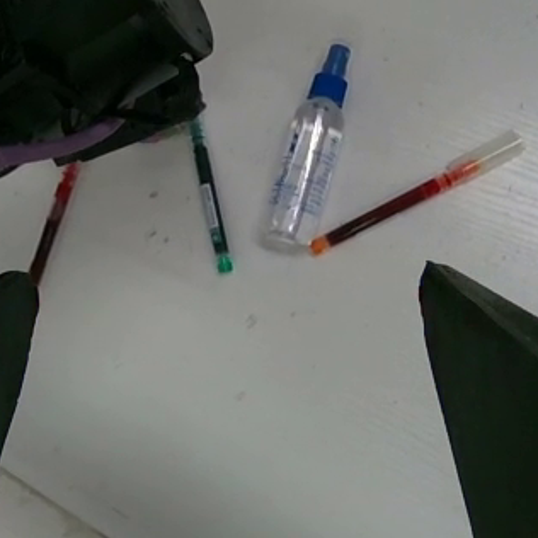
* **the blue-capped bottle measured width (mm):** 32
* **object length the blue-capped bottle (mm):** 131
